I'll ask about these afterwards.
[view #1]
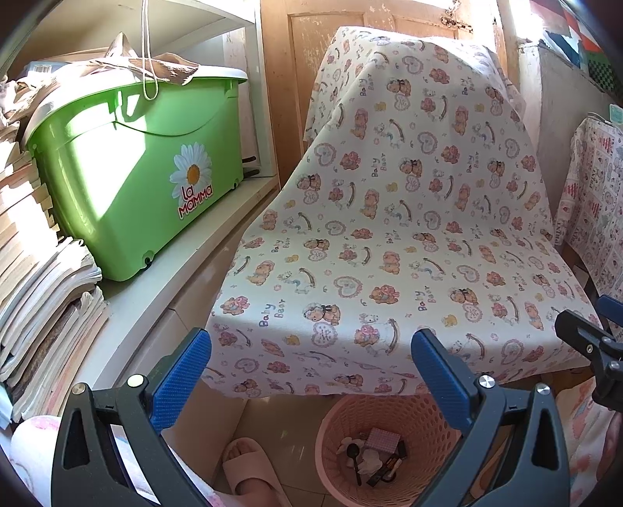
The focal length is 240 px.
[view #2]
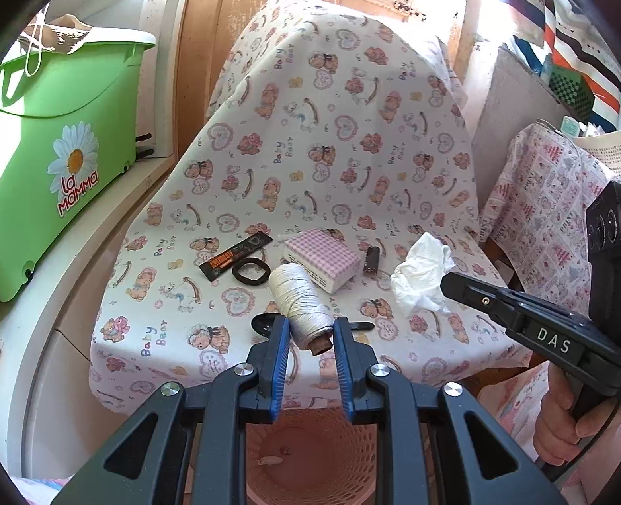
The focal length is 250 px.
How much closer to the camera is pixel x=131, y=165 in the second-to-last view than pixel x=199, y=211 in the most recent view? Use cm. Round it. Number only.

9

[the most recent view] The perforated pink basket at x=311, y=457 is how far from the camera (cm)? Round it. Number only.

41

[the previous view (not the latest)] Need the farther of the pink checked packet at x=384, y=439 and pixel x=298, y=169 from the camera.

pink checked packet at x=384, y=439

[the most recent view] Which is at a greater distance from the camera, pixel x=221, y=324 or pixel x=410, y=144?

pixel x=410, y=144

